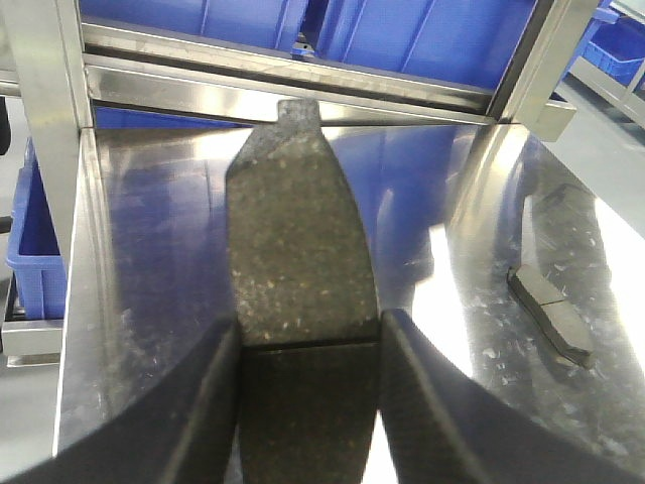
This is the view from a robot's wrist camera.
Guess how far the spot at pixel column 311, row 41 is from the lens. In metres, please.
around 0.745 metres
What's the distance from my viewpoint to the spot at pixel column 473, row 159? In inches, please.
around 26.5 inches
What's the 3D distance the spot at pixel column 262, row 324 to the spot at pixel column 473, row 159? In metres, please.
around 0.616 metres
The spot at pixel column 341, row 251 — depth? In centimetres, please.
around 11.0 centimetres
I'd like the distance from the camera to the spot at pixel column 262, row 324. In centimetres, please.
around 11.1 centimetres
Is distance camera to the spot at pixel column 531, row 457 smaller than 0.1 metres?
yes
